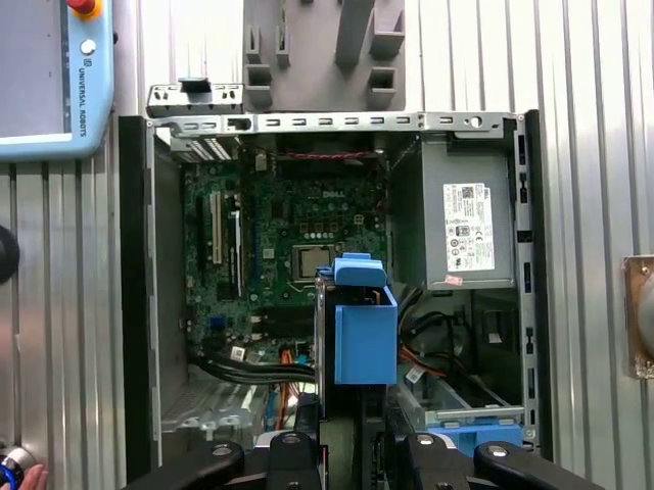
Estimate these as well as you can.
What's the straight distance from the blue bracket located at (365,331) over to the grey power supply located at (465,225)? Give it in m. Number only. 0.259
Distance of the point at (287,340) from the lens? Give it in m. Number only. 0.483
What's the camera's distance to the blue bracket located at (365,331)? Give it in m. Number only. 0.127
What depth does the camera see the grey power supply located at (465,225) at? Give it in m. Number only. 0.357
